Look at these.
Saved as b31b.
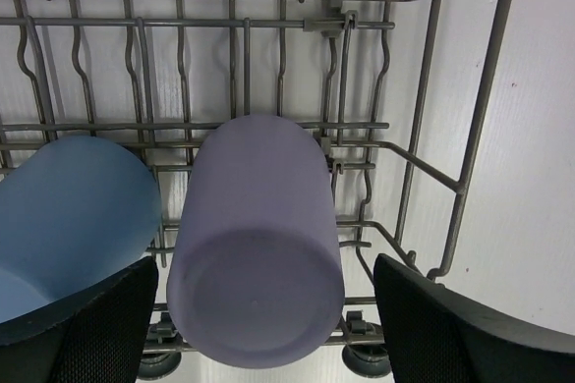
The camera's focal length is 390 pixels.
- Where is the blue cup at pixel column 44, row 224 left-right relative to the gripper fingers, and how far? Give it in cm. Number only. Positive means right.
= -8.0
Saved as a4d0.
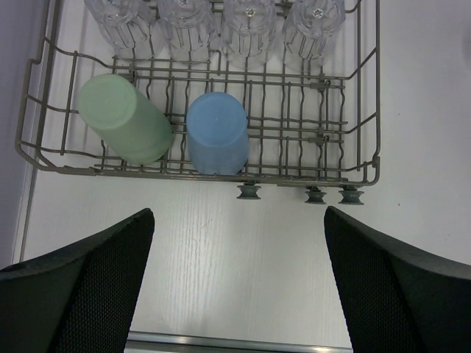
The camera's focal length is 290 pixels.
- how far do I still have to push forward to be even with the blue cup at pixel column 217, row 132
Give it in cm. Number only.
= 13.7
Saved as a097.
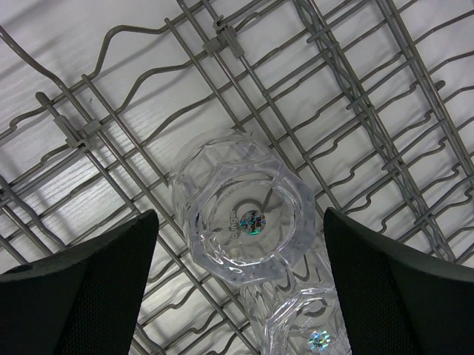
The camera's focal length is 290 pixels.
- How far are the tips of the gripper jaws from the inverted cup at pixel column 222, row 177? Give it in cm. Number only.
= 2.5
